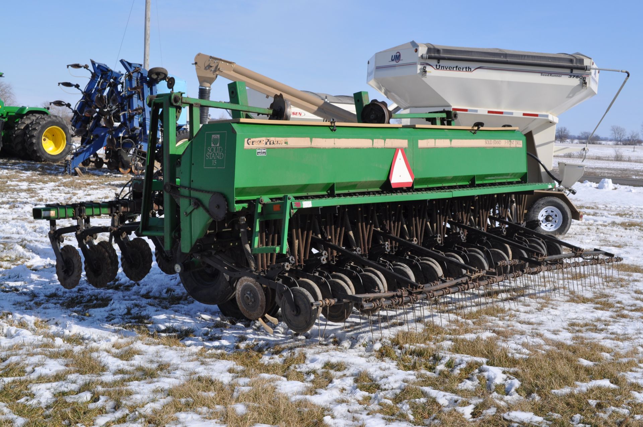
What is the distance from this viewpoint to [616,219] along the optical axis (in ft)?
41.0

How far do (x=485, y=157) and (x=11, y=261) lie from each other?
6107 millimetres

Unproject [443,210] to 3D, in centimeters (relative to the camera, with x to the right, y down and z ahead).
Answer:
(138, -3, 642)

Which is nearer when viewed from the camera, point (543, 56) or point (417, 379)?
point (417, 379)

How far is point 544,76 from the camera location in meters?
10.0

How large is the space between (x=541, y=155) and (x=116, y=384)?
29.7 feet

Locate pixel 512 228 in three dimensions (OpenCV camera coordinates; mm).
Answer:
(2355, 181, 6977)

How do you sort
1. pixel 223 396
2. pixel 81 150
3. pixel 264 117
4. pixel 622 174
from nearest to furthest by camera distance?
pixel 223 396 < pixel 264 117 < pixel 81 150 < pixel 622 174

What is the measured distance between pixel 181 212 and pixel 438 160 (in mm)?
2768

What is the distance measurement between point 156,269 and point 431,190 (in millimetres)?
3685

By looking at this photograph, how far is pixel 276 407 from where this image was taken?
355cm

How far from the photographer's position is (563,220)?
1009 centimetres

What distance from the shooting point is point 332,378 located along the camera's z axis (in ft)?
13.3

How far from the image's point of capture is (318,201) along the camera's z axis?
4805 millimetres

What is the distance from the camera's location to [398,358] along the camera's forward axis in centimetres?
441

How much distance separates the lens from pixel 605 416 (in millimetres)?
3484

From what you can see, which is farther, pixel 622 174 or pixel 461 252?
pixel 622 174

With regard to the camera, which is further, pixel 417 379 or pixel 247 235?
pixel 247 235

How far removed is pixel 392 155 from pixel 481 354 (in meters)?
2.13

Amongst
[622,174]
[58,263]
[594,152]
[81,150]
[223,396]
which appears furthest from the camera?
[594,152]

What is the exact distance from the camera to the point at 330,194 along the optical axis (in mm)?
5238

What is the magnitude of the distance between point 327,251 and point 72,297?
294 centimetres

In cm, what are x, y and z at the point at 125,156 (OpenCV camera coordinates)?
(-570, -166, 1645)
